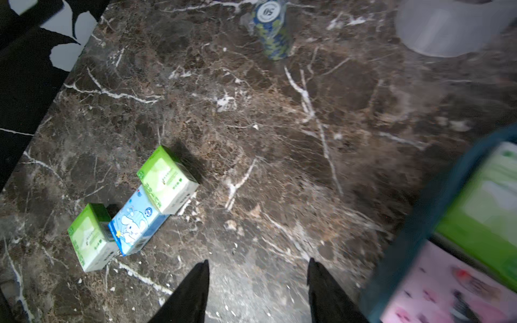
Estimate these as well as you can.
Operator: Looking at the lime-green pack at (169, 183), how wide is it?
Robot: 7.4 centimetres wide.
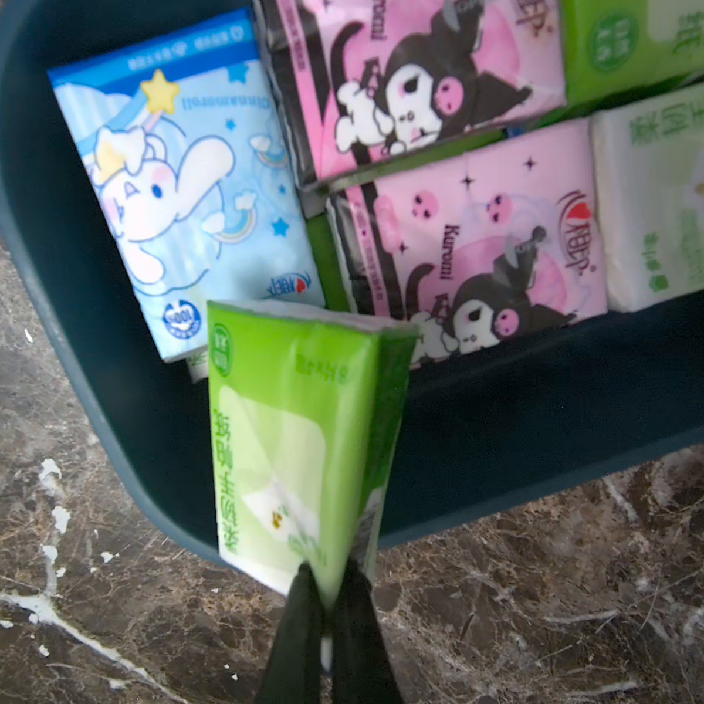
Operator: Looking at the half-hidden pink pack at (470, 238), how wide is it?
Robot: 5.0 centimetres wide.
